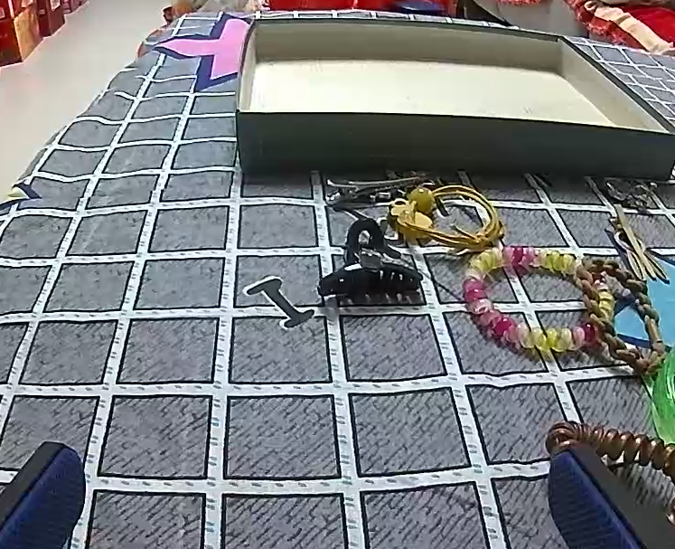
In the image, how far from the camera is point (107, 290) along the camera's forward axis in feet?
0.75

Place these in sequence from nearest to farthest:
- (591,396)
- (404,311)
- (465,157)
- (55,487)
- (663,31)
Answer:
(55,487) < (591,396) < (404,311) < (465,157) < (663,31)

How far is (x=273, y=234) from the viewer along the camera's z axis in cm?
26.4

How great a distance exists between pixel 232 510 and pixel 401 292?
0.385 feet

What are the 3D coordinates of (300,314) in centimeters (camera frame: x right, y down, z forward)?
(-1.5, 1.6, 22.4)

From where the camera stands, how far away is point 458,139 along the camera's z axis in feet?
1.00

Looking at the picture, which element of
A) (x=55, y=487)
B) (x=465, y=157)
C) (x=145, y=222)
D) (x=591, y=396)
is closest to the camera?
(x=55, y=487)

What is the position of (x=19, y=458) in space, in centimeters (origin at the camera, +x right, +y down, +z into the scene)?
(-11.0, 6.3, 16.4)

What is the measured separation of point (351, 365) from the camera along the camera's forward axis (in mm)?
205

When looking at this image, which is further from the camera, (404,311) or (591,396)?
(404,311)

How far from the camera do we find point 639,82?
0.49m

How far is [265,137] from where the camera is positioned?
295 millimetres

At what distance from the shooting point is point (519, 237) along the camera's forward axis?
0.27m

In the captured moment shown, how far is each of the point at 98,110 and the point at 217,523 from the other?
12.68 inches

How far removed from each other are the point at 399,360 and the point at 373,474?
0.05 metres

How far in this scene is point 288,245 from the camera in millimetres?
258

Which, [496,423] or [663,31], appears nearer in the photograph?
[496,423]

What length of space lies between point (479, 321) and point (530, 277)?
1.74 inches

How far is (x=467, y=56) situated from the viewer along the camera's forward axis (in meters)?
0.47

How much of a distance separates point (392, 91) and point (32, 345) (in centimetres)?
30.5

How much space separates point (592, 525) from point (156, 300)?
0.622ft

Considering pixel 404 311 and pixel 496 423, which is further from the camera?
pixel 404 311

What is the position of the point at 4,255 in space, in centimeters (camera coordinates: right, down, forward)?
(-16.7, -1.0, 24.5)
